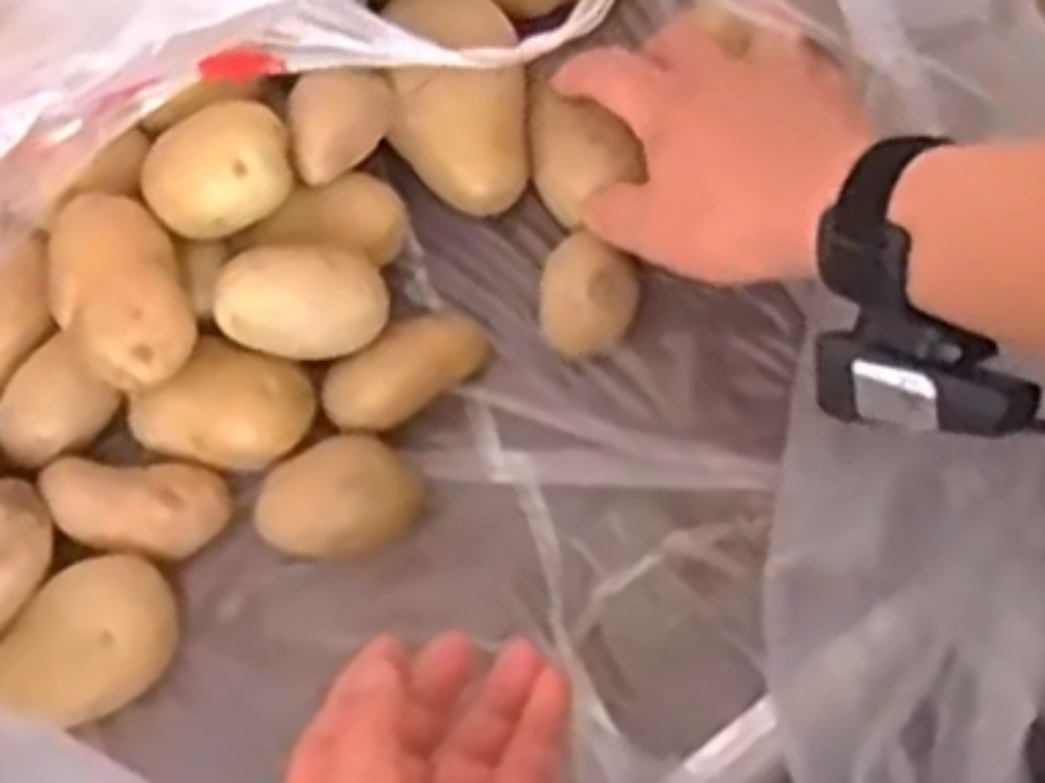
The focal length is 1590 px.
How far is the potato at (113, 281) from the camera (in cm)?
61.9
